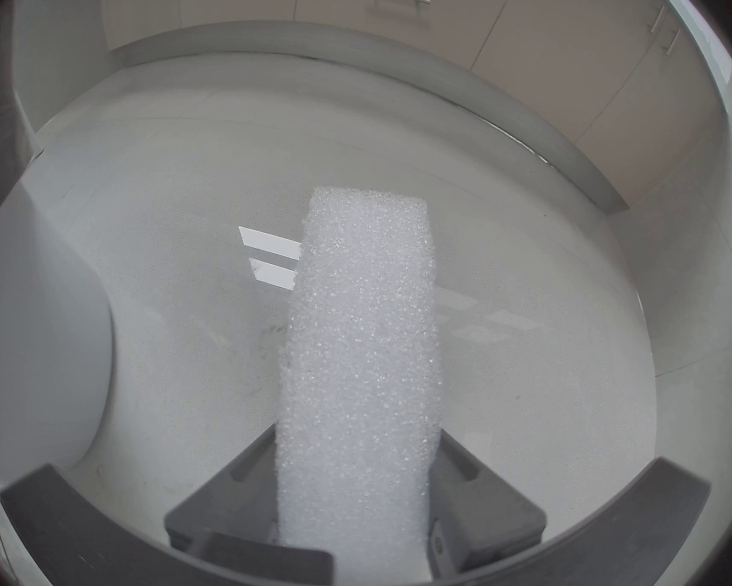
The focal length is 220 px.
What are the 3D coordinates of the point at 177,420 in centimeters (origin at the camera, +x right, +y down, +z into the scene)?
(-11.6, 8.1, 9.8)

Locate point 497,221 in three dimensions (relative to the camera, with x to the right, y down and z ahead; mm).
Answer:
(189, -100, 285)

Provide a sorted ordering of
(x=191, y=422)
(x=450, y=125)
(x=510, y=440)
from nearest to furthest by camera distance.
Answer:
1. (x=191, y=422)
2. (x=510, y=440)
3. (x=450, y=125)

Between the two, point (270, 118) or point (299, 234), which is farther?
point (270, 118)

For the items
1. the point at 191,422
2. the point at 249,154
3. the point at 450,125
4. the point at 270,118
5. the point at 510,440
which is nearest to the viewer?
the point at 191,422

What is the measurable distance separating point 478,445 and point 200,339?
22.3cm

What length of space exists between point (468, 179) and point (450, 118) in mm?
280

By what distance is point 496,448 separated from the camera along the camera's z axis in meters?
0.15

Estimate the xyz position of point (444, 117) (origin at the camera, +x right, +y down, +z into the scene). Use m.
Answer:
(0.197, -0.421, 0.436)

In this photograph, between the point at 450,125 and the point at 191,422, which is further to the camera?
the point at 450,125

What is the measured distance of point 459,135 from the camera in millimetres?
406

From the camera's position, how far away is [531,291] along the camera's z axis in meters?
0.24

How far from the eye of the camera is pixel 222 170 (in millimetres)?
189

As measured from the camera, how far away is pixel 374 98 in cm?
38.3

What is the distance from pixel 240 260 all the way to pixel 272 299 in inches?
1.71

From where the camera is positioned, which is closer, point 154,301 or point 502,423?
point 154,301

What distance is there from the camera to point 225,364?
123 millimetres

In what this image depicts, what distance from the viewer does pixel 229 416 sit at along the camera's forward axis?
11.1cm

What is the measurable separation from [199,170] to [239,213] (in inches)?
3.58

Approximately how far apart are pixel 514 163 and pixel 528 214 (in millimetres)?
210

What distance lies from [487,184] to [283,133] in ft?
1.09

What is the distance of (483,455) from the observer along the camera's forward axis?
14.5 cm

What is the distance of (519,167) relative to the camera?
441mm
